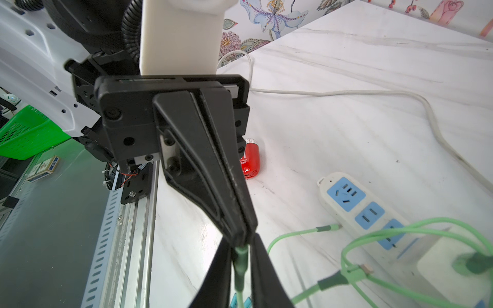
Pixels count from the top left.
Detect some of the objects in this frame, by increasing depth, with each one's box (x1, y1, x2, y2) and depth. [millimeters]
1. white power adapter: [317, 172, 491, 307], 134 mm
2. white power strip: [318, 172, 418, 268], 212 mm
3. small cardboard box: [26, 156, 60, 182], 567 mm

